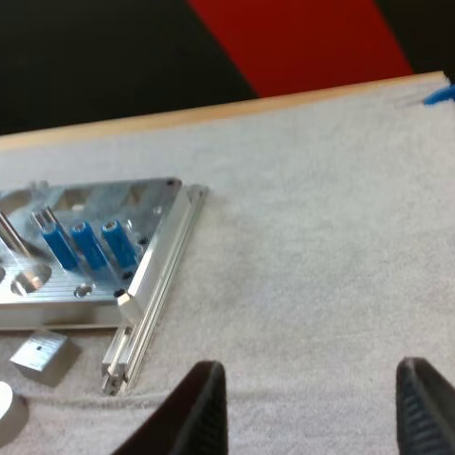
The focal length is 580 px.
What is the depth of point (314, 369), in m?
0.49
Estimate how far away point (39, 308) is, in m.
0.54
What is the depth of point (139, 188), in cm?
65.0
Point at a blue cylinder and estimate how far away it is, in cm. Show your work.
Position in the image: (113, 233)
Edge pixels: (108, 222), (131, 265)
Apparent size = √((131 − 108)² + (265 − 222)²) = 49 px
True size ≈ 4.8 cm
Depth = focal length × true size / apparent size = 580 × 4.8 / 49 = 56.8 cm
